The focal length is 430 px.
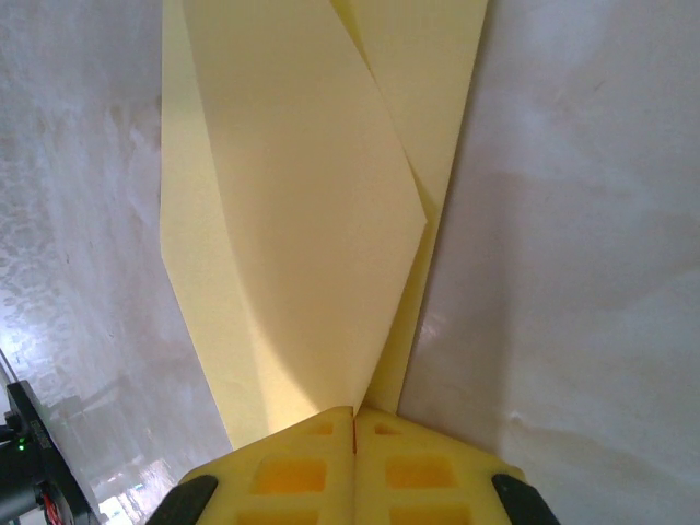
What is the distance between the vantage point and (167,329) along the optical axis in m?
0.154

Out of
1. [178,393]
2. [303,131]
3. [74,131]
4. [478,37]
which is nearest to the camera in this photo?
[478,37]

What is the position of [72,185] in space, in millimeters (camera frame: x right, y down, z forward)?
(-127, -38, 195)

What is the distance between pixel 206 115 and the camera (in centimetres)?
11.0

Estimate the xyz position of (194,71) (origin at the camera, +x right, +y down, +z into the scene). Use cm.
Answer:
(-4.0, -5.1, 11.0)

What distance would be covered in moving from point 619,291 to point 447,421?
3.8 centimetres

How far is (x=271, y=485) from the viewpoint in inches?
2.79

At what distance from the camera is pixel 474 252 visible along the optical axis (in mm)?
68

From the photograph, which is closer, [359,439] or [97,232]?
[359,439]

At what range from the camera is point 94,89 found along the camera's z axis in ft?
0.517

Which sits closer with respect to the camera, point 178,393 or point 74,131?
point 178,393

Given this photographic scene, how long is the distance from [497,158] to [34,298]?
0.340 metres

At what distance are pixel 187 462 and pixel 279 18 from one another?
15.7 centimetres

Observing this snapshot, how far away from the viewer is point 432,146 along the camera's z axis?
69 mm

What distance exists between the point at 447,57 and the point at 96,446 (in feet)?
0.965

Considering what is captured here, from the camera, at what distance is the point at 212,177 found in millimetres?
114

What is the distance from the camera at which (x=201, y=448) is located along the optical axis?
0.155 m

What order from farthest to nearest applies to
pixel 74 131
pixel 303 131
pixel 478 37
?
pixel 74 131, pixel 303 131, pixel 478 37

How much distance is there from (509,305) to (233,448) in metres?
0.106

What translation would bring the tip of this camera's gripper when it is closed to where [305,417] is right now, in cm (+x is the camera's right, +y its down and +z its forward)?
(-1.1, 0.1, 1.2)

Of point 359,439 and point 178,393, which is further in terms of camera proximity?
point 178,393

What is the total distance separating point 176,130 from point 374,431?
9.9cm

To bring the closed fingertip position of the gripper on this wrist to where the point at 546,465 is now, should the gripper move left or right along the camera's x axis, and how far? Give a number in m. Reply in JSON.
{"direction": "right", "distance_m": 0.030}

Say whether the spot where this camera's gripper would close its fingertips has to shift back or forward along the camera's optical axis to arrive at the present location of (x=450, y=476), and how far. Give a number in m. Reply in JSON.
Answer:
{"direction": "back", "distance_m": 0.027}

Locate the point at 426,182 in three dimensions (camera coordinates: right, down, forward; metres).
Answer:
(0.013, -0.014, 0.071)

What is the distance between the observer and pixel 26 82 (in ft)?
0.698

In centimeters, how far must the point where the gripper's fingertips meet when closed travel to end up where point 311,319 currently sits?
2.6
